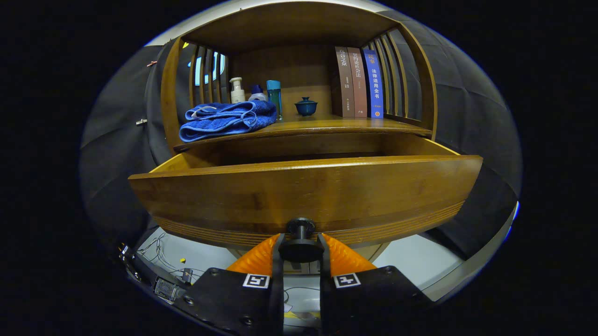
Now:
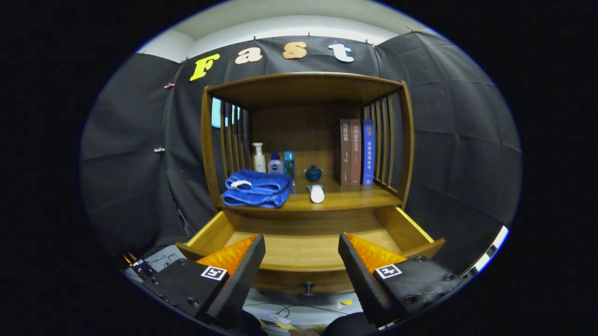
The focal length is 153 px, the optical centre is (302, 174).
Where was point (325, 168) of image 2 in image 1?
[321, 103]
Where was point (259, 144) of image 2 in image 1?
[236, 79]
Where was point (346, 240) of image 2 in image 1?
on the gripper
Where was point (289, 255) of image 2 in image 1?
hidden
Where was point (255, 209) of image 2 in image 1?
[221, 139]
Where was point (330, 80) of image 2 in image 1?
[317, 6]
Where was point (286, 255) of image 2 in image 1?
hidden
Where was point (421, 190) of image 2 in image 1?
hidden
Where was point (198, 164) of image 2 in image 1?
hidden
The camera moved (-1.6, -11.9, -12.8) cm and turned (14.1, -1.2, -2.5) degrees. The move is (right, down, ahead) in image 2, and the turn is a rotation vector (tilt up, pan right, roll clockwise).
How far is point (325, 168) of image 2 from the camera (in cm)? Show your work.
Same point in image 1: (321, 103)
Lens distortion: too large to triangulate
Depth by eye ≈ 69.6 cm
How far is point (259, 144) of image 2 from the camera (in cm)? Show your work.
Same point in image 1: (236, 79)
Lens distortion: too large to triangulate
Depth by eye ≈ 55.4 cm
